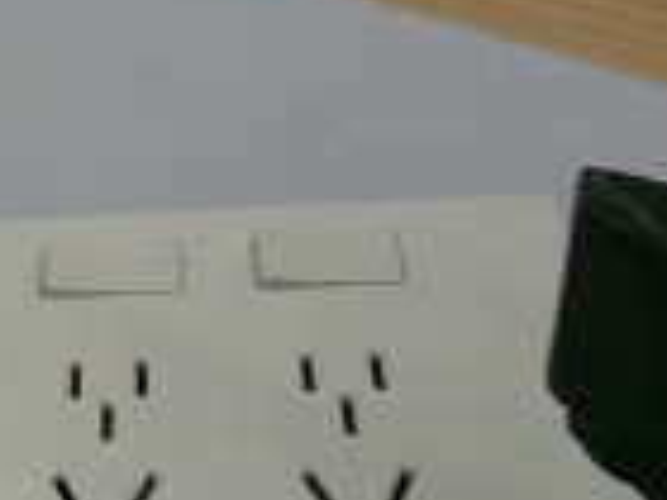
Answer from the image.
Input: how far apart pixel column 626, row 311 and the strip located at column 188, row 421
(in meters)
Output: 0.110
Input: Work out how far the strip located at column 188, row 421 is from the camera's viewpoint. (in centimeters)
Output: 19.2
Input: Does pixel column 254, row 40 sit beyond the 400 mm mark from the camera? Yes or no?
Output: no
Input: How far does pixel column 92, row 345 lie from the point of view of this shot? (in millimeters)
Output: 201
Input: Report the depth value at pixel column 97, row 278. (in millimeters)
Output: 211
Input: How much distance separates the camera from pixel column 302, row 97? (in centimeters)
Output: 28.2
